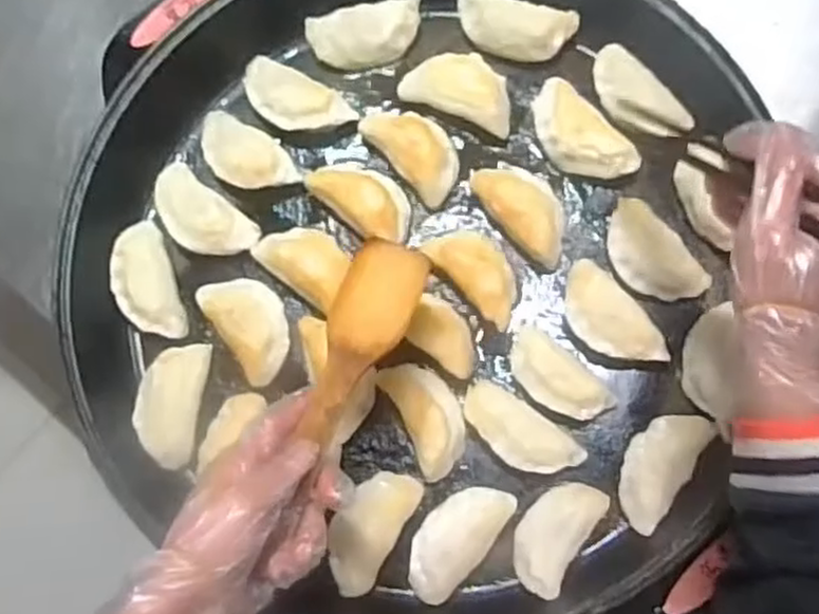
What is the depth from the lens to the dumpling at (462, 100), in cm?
62.1
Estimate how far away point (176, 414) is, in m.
0.581
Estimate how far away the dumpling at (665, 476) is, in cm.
57.1
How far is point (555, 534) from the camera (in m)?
0.556
